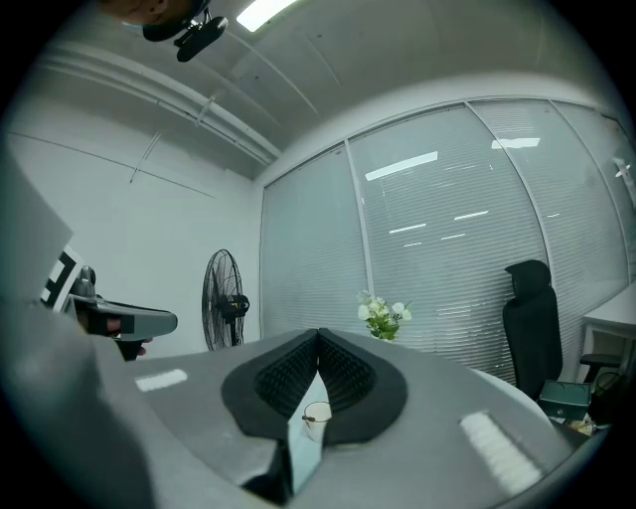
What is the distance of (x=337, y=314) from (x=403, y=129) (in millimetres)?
1448

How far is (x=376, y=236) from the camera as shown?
888 millimetres

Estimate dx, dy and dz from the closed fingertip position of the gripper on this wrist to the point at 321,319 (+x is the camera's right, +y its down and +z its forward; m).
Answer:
(0.029, 0.399, 0.902)

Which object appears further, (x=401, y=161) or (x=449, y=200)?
(x=401, y=161)

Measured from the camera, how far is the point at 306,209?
4.100ft

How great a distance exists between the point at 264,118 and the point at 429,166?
2285 millimetres

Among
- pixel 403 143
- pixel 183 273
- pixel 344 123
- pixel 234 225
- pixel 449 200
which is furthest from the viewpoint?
pixel 234 225

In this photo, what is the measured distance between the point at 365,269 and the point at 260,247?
3.641 ft

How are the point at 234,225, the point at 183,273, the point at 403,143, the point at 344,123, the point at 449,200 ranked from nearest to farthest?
the point at 449,200
the point at 403,143
the point at 183,273
the point at 344,123
the point at 234,225

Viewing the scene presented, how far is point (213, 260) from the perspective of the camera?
1.037 metres

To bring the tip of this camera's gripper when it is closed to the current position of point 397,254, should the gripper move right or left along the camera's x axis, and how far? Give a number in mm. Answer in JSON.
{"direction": "right", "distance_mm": 463}

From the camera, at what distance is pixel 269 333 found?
1.283 metres

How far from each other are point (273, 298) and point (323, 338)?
132.1 centimetres

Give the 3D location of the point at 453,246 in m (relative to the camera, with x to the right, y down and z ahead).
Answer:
(0.714, -0.050, 0.635)

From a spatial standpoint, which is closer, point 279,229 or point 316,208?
point 316,208

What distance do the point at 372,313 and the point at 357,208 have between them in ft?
2.505

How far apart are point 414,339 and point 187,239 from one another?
1.883 metres

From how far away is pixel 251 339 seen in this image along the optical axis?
1.287 metres

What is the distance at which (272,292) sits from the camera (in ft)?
4.353

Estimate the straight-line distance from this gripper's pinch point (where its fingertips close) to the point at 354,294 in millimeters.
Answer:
858

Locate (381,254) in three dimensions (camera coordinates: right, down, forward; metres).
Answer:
(0.374, -0.009, 0.856)

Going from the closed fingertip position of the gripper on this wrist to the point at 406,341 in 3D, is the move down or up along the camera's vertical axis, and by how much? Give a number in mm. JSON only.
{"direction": "down", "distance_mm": 419}

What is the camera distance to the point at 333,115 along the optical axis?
4.141 ft

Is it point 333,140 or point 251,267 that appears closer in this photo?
point 333,140

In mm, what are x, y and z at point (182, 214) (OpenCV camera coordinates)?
(-1275, -387, 1101)

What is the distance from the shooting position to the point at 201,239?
123.0cm

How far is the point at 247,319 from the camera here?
1320 mm
